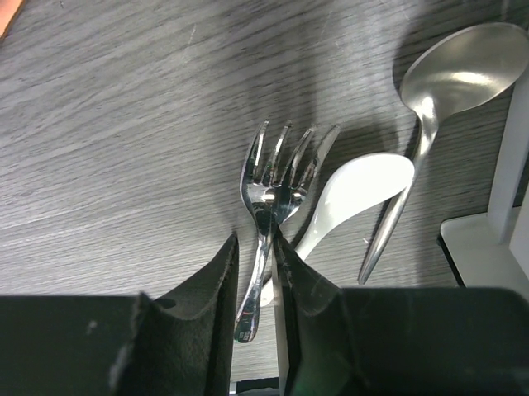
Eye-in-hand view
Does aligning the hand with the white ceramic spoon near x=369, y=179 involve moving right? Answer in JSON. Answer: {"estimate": true}
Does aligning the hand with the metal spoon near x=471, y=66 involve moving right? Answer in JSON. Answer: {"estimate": true}
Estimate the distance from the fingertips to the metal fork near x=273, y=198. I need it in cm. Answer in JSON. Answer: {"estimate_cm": 3}
